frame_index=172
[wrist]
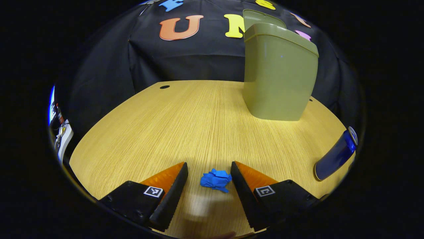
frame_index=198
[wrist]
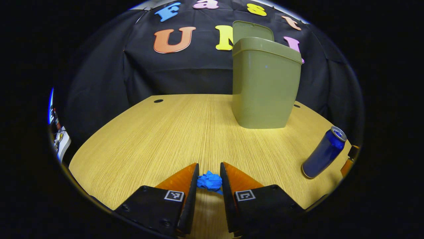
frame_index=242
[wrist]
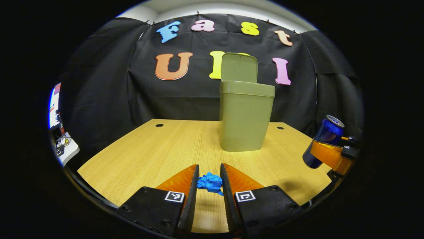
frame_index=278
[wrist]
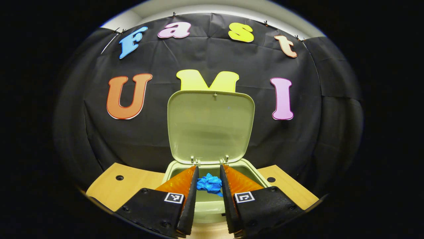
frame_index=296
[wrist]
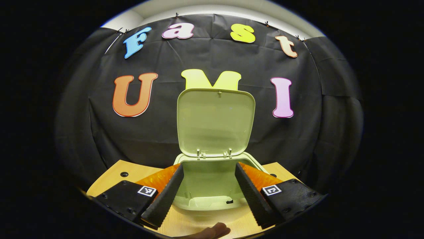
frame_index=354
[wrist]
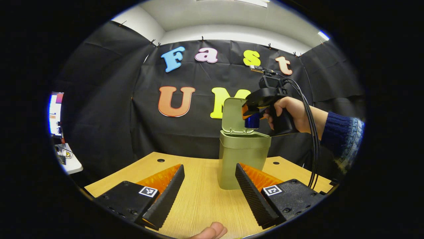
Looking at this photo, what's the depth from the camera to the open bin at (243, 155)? 332 millimeters
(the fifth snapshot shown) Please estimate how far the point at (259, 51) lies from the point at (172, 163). 1047 millimeters
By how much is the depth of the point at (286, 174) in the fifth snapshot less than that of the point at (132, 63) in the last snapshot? 154 millimeters
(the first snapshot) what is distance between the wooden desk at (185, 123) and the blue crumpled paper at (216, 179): 152 millimeters
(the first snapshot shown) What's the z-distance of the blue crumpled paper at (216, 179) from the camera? 119 millimeters
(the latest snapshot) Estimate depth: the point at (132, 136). 713 millimeters
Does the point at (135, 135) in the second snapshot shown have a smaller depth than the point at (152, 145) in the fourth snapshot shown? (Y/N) Y
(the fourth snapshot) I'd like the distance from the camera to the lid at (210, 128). 204 millimeters
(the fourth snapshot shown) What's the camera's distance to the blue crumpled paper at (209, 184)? 110 millimeters
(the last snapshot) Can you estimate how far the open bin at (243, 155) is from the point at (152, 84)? 900 millimeters
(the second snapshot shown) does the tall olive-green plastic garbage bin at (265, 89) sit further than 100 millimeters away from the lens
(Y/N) Y
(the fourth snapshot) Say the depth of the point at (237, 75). 526 millimeters
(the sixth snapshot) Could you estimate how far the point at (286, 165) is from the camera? 552 millimeters
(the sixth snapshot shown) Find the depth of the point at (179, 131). 782 millimeters
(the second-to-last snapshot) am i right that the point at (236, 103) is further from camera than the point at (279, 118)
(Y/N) N
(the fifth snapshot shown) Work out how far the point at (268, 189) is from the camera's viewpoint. 63 millimeters
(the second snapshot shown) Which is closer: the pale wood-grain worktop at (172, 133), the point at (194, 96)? the pale wood-grain worktop at (172, 133)
